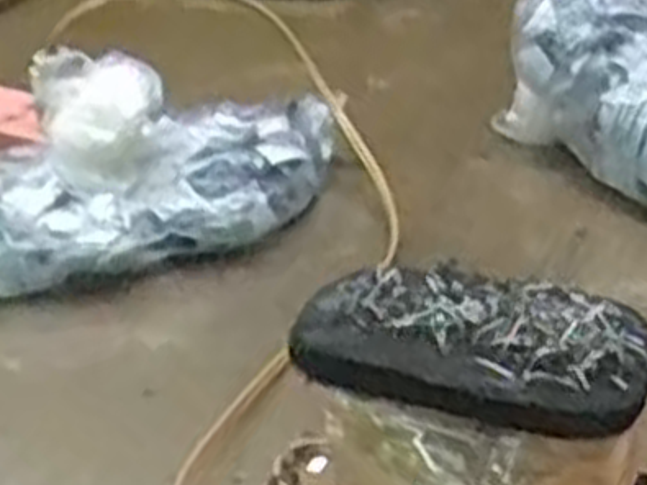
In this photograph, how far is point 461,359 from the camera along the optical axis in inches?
13.40

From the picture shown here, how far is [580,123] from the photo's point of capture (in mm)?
638

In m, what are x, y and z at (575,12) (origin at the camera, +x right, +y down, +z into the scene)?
(0.130, -0.119, 0.639)

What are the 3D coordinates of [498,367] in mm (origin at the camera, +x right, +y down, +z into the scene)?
(47, 34, 336)

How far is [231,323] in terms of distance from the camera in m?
0.59

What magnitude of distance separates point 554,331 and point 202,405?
23.6 cm

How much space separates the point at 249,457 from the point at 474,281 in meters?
0.17

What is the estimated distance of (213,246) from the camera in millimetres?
628

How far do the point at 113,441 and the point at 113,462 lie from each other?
15mm

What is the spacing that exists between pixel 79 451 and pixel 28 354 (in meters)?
0.08

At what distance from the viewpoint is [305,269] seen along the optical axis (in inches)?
24.03

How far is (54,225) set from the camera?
0.62m

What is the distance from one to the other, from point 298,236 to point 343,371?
28.0 centimetres

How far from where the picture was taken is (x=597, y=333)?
341 millimetres

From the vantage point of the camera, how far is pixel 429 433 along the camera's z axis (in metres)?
0.36

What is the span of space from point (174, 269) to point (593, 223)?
0.21 meters

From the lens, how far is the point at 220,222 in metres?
0.62

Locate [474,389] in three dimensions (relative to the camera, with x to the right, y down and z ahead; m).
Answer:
(0.040, 0.039, 0.334)
